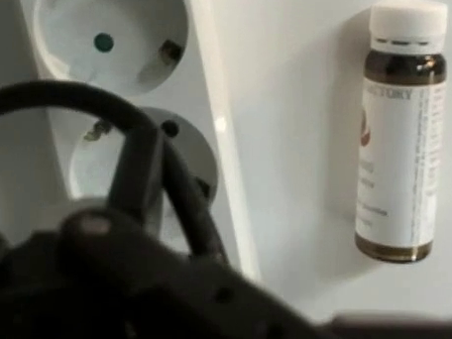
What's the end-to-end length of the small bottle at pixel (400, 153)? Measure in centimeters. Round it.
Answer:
8 cm.
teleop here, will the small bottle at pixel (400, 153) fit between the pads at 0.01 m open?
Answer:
Nope.
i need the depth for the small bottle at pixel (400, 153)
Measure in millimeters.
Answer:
214 mm.
